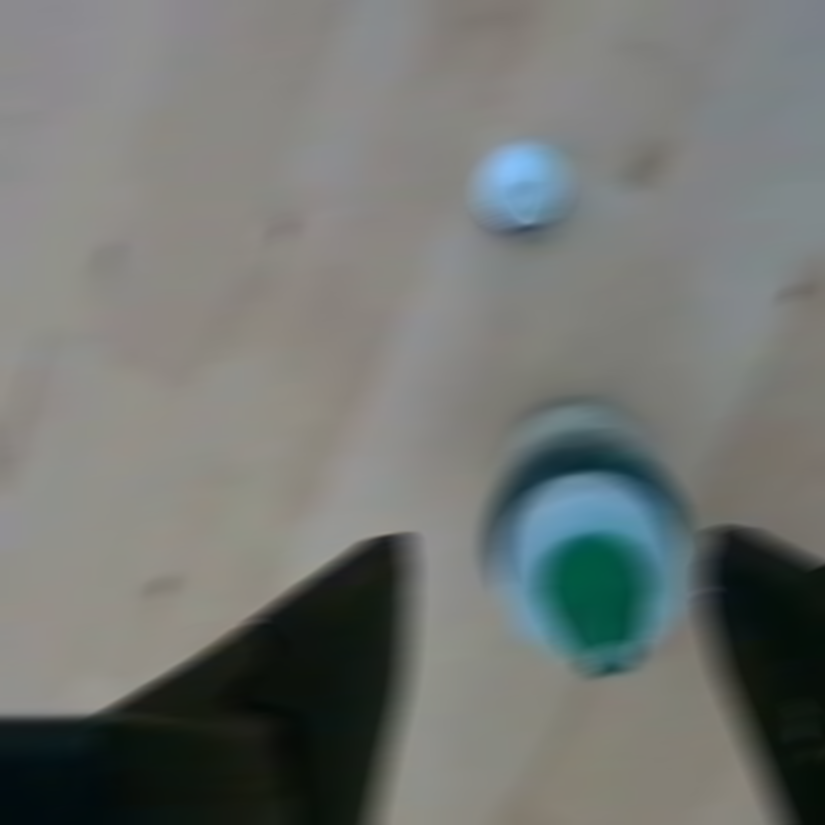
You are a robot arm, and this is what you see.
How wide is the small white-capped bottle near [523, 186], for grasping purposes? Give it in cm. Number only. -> 1.9
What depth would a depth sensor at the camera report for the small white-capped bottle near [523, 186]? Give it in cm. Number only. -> 17.2
